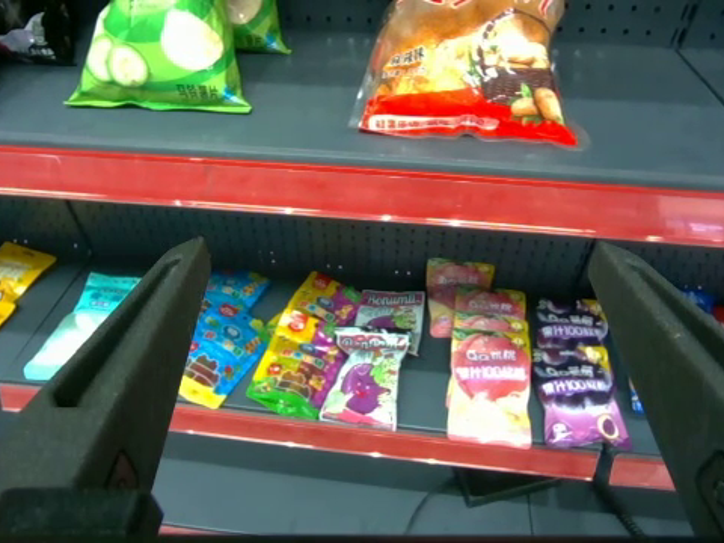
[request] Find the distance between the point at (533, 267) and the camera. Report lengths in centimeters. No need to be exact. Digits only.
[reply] 80
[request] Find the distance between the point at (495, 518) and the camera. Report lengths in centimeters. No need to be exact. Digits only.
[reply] 93
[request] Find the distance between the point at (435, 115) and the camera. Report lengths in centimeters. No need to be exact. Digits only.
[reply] 40
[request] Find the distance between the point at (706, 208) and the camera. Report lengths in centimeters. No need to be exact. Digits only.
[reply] 36
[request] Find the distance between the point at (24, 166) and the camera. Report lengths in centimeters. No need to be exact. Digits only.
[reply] 41
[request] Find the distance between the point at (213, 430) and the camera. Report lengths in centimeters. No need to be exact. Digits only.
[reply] 68
